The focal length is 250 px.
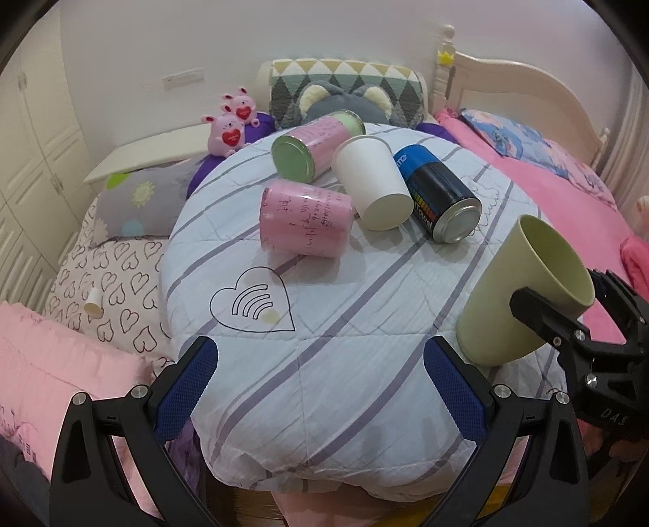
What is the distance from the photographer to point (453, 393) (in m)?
0.075

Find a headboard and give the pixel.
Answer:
[527, 88]

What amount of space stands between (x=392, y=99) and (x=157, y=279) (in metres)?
1.128

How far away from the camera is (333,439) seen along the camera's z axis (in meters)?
0.131

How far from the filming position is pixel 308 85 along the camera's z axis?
800 millimetres

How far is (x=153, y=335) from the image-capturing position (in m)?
0.586

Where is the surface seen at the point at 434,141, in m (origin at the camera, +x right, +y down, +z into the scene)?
(0.223, -0.242, 0.403)

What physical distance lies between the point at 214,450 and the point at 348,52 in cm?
133.5

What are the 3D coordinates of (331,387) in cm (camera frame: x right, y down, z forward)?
(0.8, 7.9, 15.1)

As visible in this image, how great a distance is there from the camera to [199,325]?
175 mm

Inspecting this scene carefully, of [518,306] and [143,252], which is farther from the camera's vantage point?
[143,252]

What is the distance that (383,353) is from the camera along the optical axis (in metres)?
0.166

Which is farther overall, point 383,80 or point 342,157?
point 383,80

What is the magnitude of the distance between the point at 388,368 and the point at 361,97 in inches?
37.34

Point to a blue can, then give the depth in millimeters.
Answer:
[441,198], 208 millimeters

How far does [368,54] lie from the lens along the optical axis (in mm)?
821

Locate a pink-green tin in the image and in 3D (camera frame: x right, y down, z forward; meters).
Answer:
[312,146], at (-0.007, -0.131, 0.251)

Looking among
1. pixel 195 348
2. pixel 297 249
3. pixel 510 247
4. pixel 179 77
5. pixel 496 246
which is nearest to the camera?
pixel 195 348

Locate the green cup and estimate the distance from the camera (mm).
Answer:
[498, 304], 121 mm

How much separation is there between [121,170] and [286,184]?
122.3 centimetres

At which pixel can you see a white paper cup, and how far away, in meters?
(372, 182), 0.215 meters

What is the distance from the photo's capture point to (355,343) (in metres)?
0.171

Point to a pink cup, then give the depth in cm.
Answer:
(304,218), 18.0 cm
